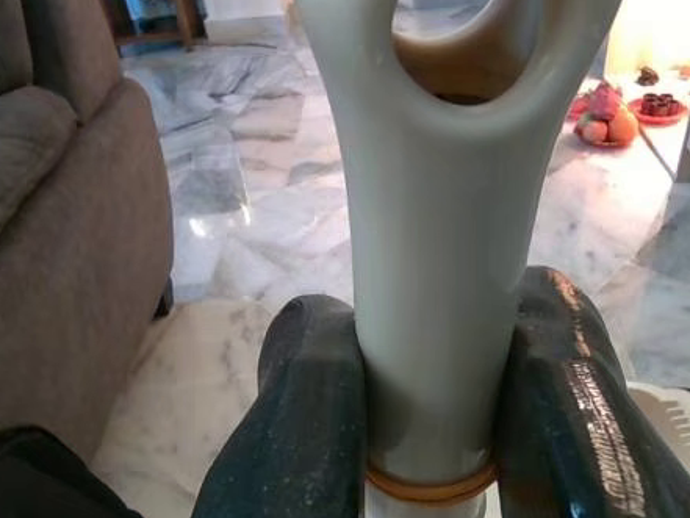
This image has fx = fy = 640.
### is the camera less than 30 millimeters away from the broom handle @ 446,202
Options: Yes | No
No

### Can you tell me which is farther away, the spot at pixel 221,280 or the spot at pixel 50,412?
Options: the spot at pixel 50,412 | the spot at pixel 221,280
the spot at pixel 221,280

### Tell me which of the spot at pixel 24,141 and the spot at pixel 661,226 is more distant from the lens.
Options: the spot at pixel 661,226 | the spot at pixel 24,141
the spot at pixel 661,226

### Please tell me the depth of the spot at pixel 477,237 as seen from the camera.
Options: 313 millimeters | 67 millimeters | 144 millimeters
67 millimeters

